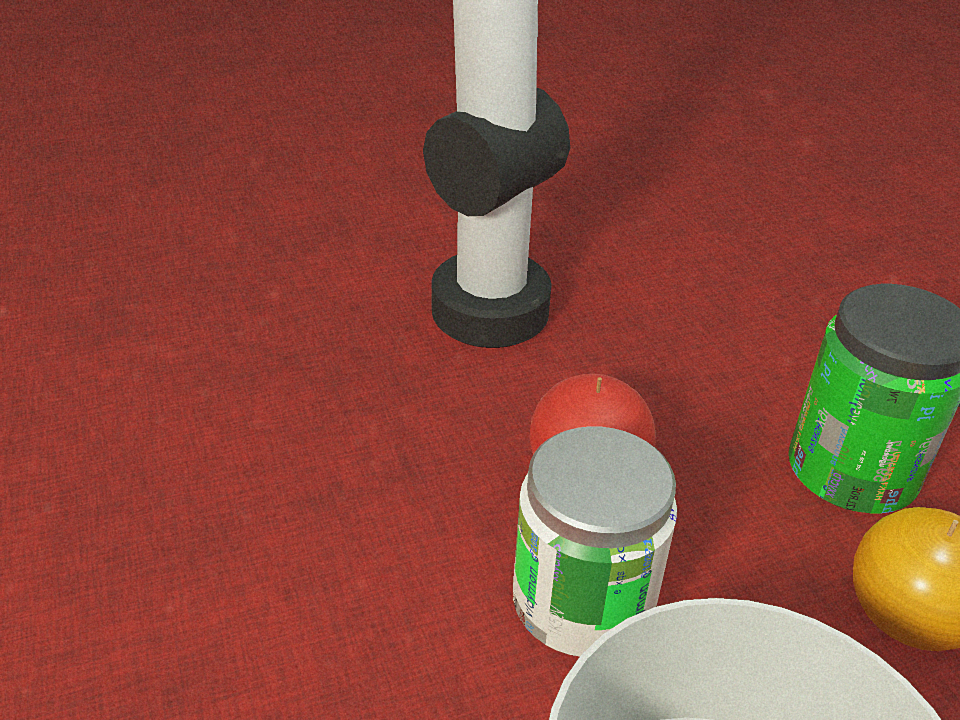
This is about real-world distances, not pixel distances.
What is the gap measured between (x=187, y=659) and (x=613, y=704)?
0.747 ft

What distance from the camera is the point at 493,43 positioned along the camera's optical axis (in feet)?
2.02

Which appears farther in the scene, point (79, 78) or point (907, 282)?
point (79, 78)

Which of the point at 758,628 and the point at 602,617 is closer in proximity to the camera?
the point at 758,628

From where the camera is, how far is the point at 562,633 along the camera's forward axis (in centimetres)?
52.1

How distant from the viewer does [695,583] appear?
0.58 metres

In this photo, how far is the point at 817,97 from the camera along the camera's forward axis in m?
1.11

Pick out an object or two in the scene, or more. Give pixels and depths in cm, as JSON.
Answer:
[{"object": "jar", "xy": [879, 398], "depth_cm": 56.3}]

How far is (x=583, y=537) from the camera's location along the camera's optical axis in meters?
0.47

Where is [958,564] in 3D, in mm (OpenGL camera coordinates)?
(246, -105, -505)

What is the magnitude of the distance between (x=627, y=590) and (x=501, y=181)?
0.28 meters

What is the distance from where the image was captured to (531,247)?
0.85m

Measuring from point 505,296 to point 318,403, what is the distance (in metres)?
0.16

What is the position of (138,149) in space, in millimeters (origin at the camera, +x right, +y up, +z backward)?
(-338, 208, -974)

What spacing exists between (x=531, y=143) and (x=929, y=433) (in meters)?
0.31

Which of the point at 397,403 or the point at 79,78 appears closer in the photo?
the point at 397,403

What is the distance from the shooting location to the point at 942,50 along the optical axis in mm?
1237

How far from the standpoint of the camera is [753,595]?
57.1cm
